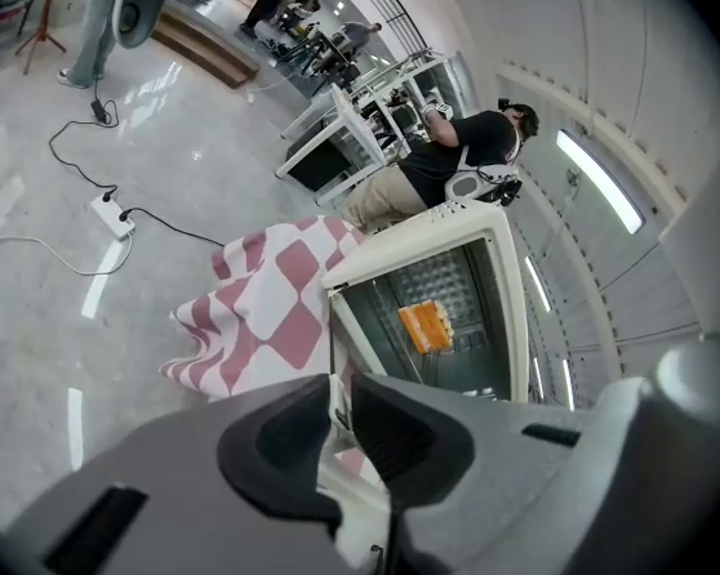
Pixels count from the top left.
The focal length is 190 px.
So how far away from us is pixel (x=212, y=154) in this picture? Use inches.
35.9 in

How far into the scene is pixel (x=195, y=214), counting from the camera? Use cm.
77.2 cm

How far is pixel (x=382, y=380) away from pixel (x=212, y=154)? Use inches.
62.5 in

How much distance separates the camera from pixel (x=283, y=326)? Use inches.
9.1 in

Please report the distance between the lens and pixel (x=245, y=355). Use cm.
19.2 cm

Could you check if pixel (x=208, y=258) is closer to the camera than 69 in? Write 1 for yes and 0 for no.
1

